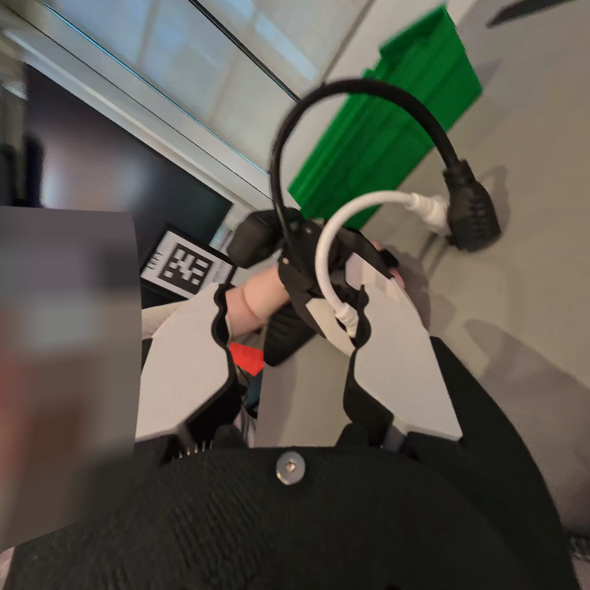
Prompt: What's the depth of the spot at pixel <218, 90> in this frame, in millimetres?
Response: 2278 millimetres

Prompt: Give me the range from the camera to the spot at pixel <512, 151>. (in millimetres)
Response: 226 millimetres

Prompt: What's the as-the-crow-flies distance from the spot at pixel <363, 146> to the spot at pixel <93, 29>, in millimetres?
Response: 3142 millimetres

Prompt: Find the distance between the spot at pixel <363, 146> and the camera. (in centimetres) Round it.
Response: 32 centimetres

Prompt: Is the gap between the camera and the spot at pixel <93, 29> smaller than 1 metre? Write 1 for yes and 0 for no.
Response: 0

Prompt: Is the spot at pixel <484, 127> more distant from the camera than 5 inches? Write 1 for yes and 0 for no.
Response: 1

